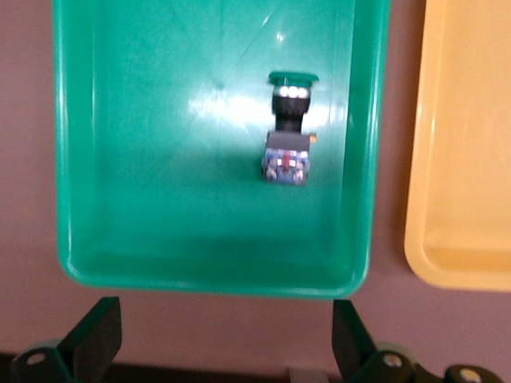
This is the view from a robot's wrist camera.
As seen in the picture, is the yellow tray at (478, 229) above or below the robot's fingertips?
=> above
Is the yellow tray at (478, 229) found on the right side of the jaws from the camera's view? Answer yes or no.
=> yes
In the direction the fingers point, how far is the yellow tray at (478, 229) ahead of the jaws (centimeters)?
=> roughly 13.8 cm
